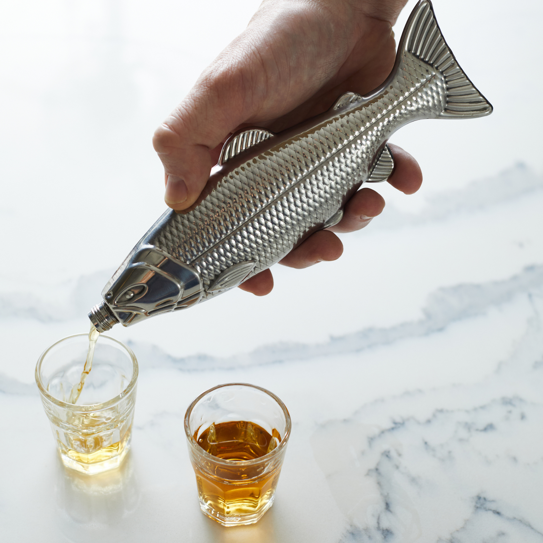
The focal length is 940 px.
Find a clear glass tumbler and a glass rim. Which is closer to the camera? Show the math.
Clear glass tumbler: pixel (230, 447), depth ≈ 55.2 cm
Glass rim: pixel (239, 462), depth ≈ 49.7 cm
Comparison: 49.7 < 55.2
Closer to the camera: glass rim
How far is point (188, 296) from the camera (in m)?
0.55
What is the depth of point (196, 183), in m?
0.55
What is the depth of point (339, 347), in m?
0.64
